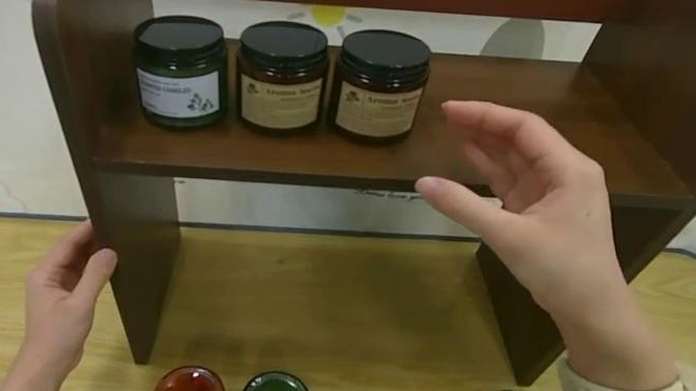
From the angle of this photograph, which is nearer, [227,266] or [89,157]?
[89,157]

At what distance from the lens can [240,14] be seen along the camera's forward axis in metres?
0.498

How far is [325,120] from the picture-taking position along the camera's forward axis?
38.3 cm

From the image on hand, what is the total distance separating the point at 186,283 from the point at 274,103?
1.159ft

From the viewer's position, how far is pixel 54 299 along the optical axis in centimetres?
35.5

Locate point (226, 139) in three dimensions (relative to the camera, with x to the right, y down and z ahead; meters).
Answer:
(-0.083, -0.042, 0.354)

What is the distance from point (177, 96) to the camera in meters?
0.325

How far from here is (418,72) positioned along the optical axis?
34.6cm

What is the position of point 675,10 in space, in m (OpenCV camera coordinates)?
(0.221, -0.140, 0.400)

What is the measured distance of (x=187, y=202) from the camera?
63.6 centimetres

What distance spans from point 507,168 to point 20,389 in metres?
0.356

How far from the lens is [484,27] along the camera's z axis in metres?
0.522

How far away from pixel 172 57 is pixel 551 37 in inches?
15.14

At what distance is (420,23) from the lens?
0.516 meters

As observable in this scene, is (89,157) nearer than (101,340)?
Yes

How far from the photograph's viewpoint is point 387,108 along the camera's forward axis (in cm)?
34.0

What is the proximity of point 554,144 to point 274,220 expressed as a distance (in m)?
0.437

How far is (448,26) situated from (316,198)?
257mm

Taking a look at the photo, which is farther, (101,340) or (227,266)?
(227,266)

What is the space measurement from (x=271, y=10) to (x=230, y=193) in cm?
24.7

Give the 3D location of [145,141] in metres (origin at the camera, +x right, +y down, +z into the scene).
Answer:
(-0.134, -0.040, 0.336)

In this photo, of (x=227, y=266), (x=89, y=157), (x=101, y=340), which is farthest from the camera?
(x=227, y=266)

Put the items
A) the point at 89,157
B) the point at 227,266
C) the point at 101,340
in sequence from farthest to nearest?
the point at 227,266, the point at 101,340, the point at 89,157
